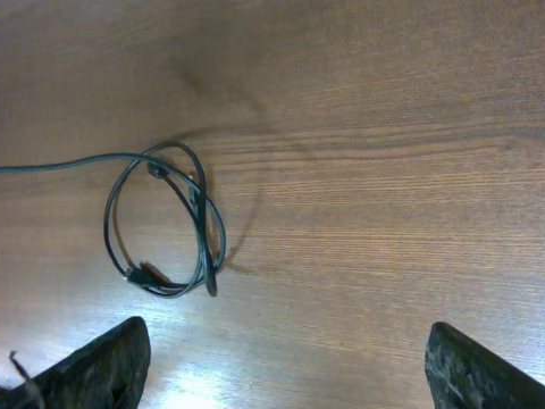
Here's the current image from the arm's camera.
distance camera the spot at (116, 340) about 7.9 cm
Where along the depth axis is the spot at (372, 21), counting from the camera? about 32.6 cm
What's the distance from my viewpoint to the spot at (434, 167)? about 30.6 cm
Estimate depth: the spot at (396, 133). about 31.9 cm
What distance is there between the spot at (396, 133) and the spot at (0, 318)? about 67.4 cm
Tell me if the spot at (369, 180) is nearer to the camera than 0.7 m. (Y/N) Y
